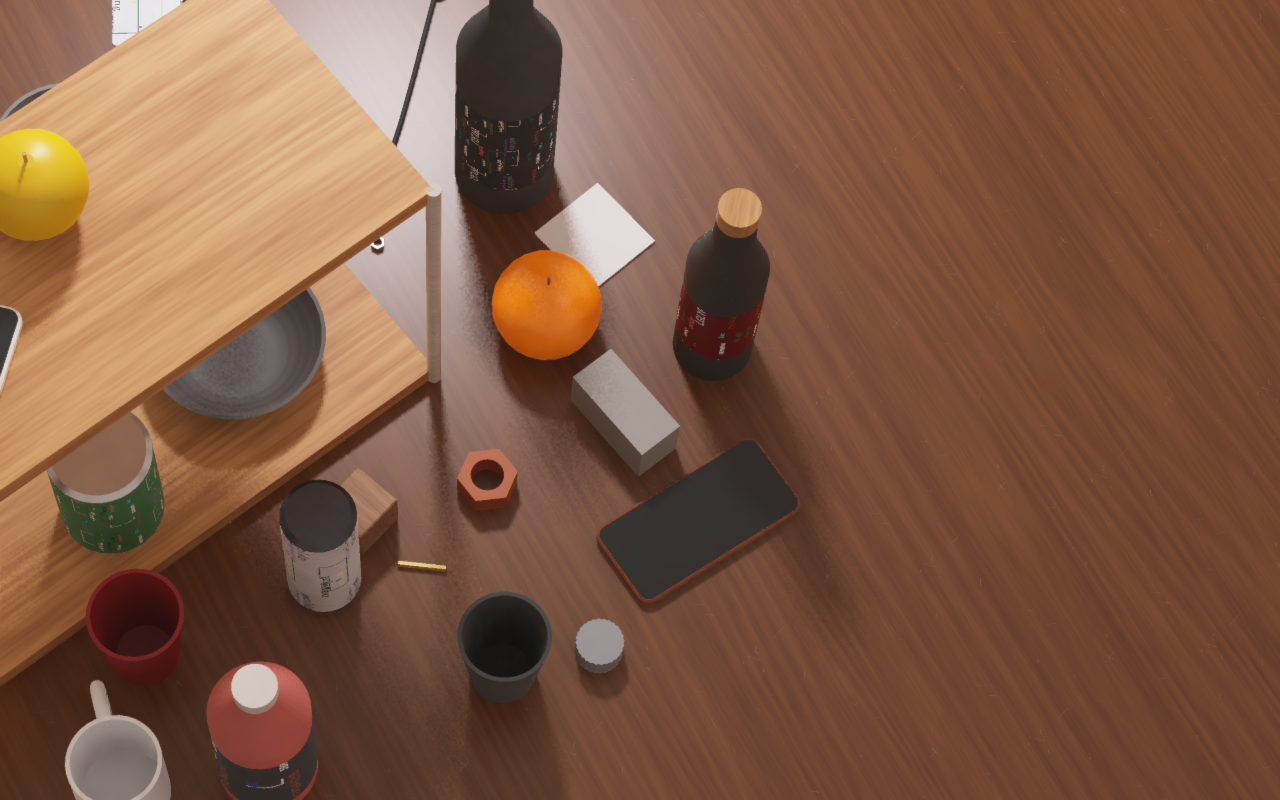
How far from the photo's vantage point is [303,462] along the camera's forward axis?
226.1 cm

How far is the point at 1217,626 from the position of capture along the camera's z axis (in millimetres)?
2268

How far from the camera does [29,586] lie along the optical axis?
2208 mm

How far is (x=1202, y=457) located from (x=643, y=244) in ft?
1.48

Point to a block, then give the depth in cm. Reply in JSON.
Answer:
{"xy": [624, 412], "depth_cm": 225.9}

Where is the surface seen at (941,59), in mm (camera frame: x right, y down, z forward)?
(237, -268, 2439)

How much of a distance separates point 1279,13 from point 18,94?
0.99m

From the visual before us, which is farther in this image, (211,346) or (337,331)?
(337,331)

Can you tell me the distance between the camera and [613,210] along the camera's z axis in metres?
2.37

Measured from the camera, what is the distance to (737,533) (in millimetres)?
2265

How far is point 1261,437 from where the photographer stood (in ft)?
7.64

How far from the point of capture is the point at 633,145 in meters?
2.39

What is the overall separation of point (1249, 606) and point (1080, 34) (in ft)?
1.59

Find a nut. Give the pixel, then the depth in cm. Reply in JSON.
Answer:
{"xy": [485, 463], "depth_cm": 227.0}

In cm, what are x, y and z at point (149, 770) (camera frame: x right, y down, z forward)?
(-34.4, 26.0, 217.4)

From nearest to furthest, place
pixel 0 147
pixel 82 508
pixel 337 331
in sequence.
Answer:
pixel 0 147, pixel 82 508, pixel 337 331

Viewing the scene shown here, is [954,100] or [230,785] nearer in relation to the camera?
[230,785]

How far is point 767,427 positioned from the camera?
230.8 centimetres

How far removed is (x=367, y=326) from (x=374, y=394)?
0.06 meters
